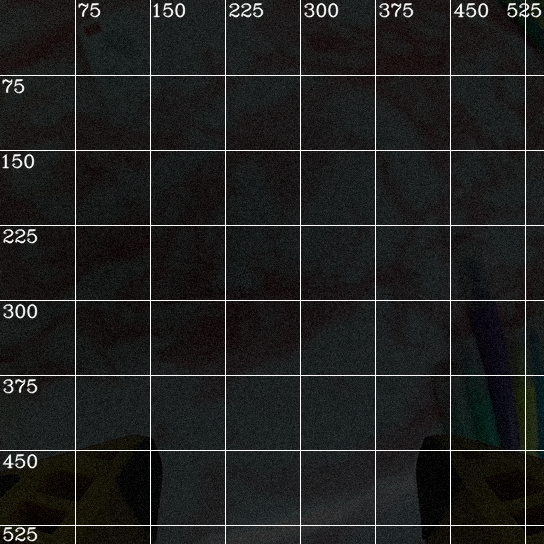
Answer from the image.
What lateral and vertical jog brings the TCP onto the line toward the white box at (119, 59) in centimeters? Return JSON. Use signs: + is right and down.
{"right_cm": -6.8, "down_cm": -8.5}

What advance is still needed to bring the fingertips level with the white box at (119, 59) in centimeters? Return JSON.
{"estimate_cm": 13.7}

